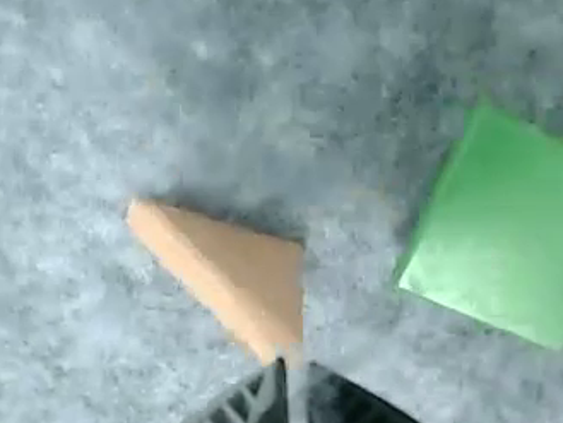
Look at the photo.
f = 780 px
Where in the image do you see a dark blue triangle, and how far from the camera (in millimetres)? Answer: Dark blue triangle not found.
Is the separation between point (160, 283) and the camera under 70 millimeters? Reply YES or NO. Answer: NO.
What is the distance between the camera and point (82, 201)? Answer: 161 millimeters.
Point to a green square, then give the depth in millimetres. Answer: (527, 228), 139 millimeters
